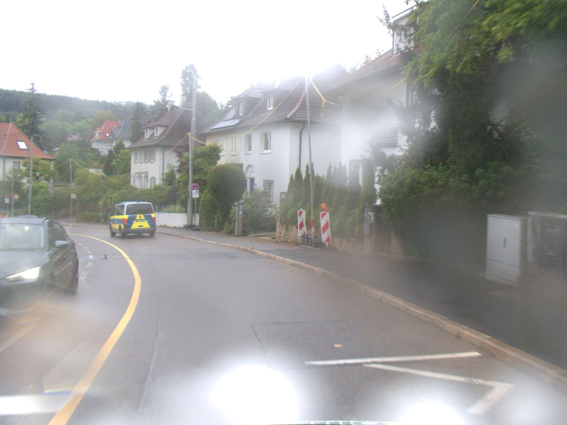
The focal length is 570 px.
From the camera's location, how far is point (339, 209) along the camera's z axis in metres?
19.8

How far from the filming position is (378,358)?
20.9 ft

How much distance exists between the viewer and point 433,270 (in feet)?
46.3

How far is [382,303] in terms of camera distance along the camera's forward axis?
9.68 metres

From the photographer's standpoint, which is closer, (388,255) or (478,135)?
(478,135)

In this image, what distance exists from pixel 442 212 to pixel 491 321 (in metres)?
6.60

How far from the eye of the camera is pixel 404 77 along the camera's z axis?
34.8ft

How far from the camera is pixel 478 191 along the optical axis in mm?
13670

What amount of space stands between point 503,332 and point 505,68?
3.04 m

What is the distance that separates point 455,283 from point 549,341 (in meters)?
5.30

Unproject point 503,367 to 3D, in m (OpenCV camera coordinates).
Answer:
(2.30, 1.55, 5.89)

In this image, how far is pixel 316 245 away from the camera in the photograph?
19932 millimetres

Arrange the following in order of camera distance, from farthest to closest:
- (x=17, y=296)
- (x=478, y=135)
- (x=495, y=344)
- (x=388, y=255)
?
(x=388, y=255)
(x=478, y=135)
(x=17, y=296)
(x=495, y=344)

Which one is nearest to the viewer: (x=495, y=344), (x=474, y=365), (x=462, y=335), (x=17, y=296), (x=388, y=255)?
(x=474, y=365)

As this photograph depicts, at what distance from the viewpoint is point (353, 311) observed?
30.8 feet

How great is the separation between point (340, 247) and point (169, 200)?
37.7 m

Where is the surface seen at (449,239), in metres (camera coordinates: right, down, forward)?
(4.15, 0.64, 14.15)

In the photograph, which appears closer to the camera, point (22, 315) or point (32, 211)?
point (22, 315)

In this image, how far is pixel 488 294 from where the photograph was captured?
10.0m

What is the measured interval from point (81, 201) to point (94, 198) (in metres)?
2.89

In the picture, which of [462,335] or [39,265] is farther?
[39,265]

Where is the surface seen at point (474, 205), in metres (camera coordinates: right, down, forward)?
(4.62, -0.15, 13.62)

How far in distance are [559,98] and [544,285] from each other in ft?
17.6
